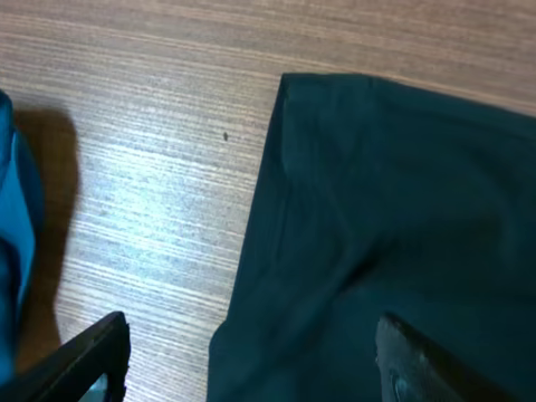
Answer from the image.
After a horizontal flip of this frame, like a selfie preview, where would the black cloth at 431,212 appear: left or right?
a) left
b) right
a) left
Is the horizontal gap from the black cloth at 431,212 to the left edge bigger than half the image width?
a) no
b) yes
b) yes
